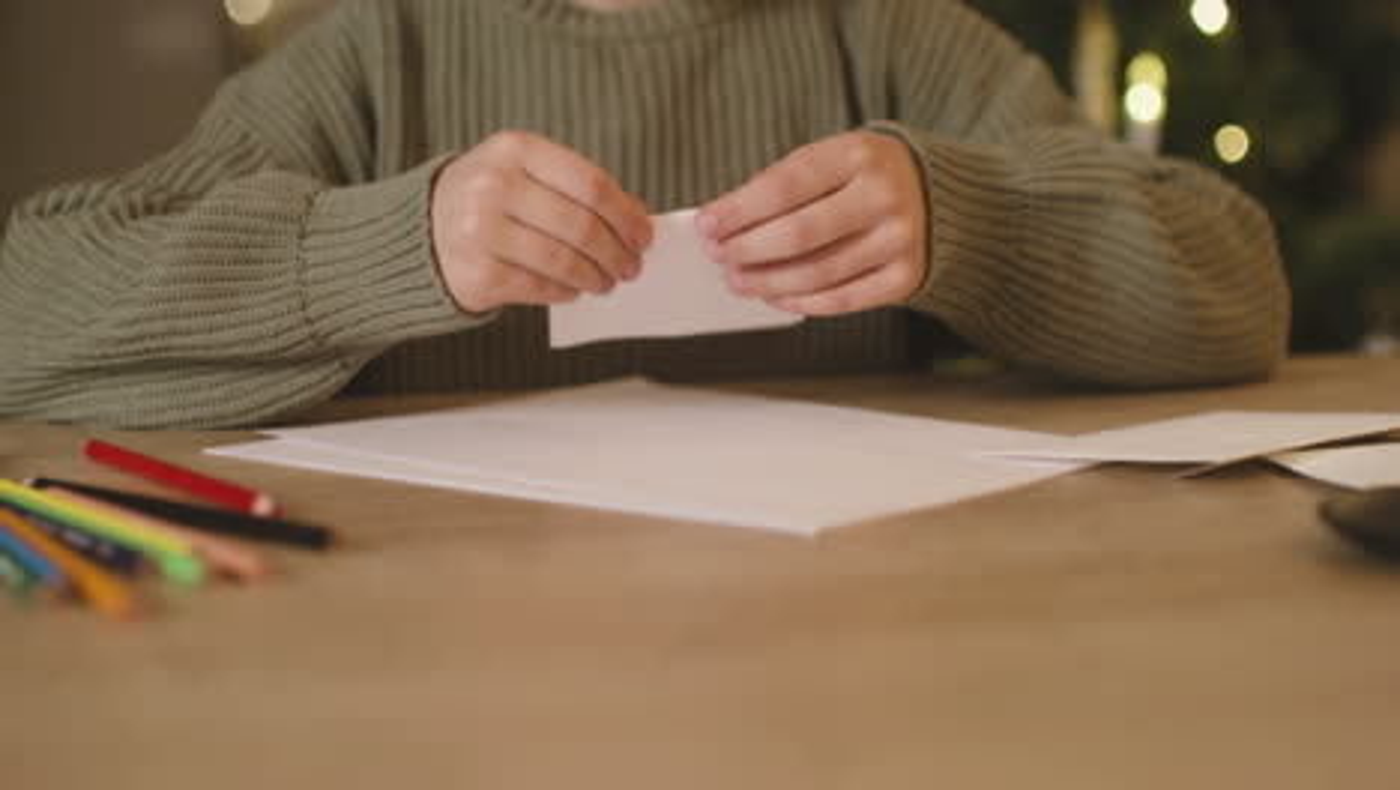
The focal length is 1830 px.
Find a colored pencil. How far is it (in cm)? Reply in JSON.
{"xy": [207, 516], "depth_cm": 68.3}
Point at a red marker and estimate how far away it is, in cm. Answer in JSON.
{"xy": [183, 480], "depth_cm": 73.0}
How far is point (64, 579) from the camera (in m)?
0.619
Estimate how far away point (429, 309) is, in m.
0.913
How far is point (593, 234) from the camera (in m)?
0.865
